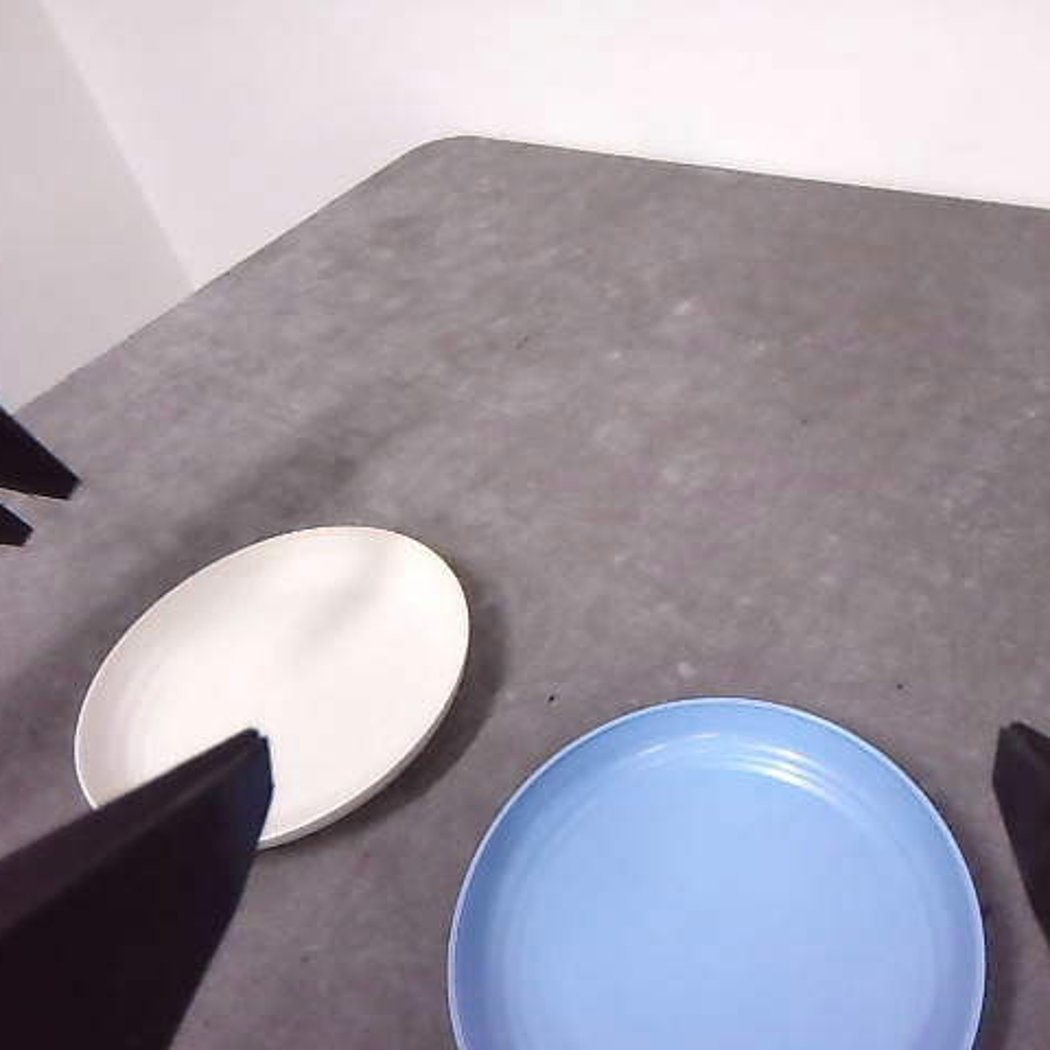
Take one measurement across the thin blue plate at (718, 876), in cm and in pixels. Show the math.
True span: about 19.3 cm
Edge pixels: (469, 873), (967, 873)
Span in pixels = 967 - 469 = 498 px
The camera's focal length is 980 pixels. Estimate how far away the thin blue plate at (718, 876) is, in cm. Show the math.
Depth = focal length * true span / span in pixels = 980 * 19.3 / 498 = 38.0 cm
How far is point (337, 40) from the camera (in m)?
1.011
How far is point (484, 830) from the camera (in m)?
0.440
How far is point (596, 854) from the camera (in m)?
0.411
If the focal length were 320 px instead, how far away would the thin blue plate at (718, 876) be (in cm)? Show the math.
Depth = focal length * true span / span in pixels = 320 * 19.3 / 498 = 12.4 cm
